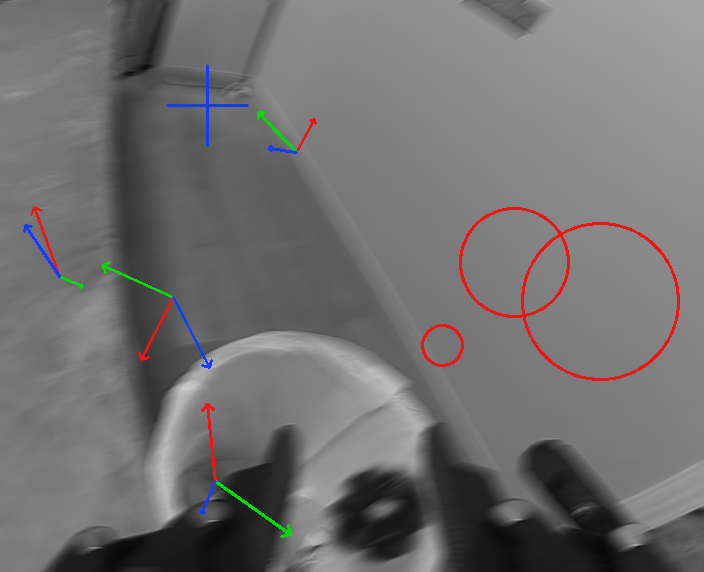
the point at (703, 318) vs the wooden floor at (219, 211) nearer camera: the point at (703, 318)
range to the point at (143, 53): 150.5 centimeters
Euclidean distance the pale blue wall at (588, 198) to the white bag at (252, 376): 73.6 centimeters
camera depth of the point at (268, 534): 8.1 centimeters
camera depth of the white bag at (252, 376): 35.5 centimeters
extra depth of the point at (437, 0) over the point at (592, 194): 23.2 centimeters
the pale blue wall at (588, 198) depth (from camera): 72.5 centimeters
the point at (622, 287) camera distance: 68.3 centimeters
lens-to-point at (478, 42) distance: 87.7 centimeters
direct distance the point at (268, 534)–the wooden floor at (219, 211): 123.6 centimeters
